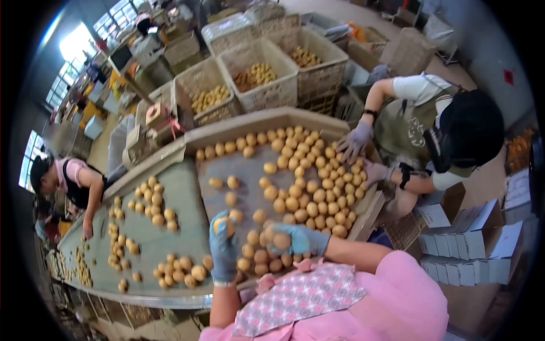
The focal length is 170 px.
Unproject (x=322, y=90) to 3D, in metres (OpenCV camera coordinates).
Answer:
(0.282, -0.532, 0.996)

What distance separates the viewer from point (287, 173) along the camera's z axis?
0.67 meters

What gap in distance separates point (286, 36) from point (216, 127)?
966mm

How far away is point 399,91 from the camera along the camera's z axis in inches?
18.55

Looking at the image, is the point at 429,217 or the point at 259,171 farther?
the point at 429,217

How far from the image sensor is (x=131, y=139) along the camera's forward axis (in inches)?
19.82

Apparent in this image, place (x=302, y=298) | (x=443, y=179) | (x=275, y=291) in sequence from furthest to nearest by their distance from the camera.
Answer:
1. (x=443, y=179)
2. (x=275, y=291)
3. (x=302, y=298)

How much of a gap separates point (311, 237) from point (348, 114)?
3.158 feet

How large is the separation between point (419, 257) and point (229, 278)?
179.2cm

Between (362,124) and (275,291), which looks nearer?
(275,291)

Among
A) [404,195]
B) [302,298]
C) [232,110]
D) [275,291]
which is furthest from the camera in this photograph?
[232,110]

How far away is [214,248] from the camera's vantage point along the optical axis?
1.222 feet

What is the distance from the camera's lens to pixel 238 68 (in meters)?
1.10

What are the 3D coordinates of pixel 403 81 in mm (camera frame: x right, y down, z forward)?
(447, -330, 434)

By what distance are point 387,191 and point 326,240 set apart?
0.56 meters

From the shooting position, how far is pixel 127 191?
0.59 m

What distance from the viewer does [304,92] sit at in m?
0.99

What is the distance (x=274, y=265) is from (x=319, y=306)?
12.65 inches

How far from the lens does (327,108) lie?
124.2 centimetres

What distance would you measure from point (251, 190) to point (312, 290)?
1.388 feet

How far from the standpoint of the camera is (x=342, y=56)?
0.80 m

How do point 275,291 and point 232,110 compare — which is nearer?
point 275,291

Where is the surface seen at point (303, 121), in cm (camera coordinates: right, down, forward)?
(10.1, -21.1, 67.9)
